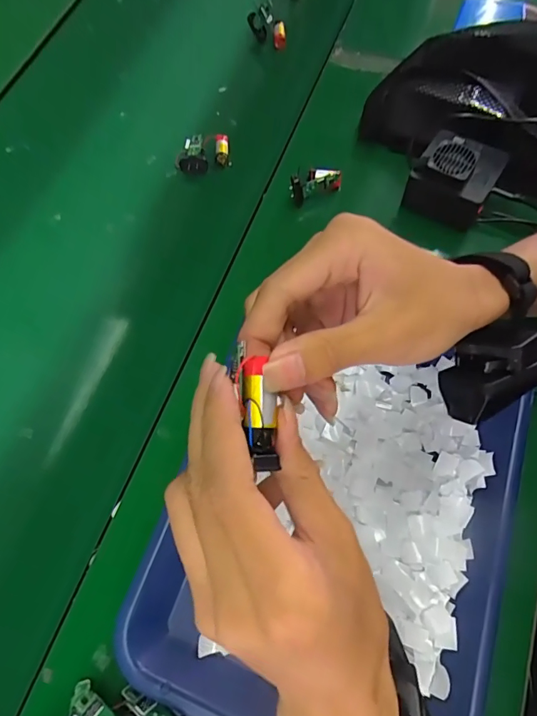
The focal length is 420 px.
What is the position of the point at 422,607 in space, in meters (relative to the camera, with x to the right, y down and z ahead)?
(0.113, 0.184, 0.309)

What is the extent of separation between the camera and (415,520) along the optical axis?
13.01 inches

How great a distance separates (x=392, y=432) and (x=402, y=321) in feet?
0.686

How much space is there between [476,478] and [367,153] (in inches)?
14.79

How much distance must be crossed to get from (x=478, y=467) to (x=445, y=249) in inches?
10.21

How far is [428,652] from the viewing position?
11.73 inches

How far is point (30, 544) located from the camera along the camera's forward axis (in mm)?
390

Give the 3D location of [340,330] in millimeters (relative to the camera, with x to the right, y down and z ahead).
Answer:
(30, -12, 176)

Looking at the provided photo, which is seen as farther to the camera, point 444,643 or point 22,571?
point 22,571

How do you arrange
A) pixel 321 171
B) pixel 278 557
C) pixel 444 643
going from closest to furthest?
pixel 278 557 → pixel 444 643 → pixel 321 171

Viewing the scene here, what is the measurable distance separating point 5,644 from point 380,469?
34.0 centimetres

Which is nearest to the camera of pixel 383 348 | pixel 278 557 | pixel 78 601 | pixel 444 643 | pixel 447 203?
pixel 278 557

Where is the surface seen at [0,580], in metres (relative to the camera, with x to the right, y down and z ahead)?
(-0.234, 0.195, 0.366)

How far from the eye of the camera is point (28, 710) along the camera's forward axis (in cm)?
31.6

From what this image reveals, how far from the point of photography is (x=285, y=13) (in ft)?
2.052

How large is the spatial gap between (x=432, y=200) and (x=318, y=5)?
430 mm

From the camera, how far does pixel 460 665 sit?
29.0 centimetres

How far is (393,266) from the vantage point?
180mm

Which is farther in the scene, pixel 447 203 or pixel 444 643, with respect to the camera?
pixel 447 203

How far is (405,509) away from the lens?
340mm

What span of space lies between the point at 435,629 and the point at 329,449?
147mm

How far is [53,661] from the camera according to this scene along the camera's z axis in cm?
33.2

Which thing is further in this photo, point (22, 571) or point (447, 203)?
point (447, 203)
